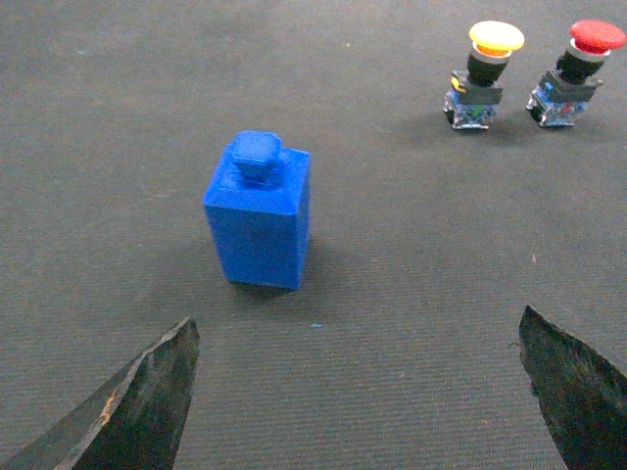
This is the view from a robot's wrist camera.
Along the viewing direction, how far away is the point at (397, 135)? About 337 millimetres
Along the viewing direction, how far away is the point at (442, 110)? About 363 millimetres
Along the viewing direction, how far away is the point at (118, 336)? About 217 millimetres
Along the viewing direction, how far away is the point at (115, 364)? About 207 millimetres
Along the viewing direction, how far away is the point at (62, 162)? About 304 millimetres
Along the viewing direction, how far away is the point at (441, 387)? About 206 millimetres
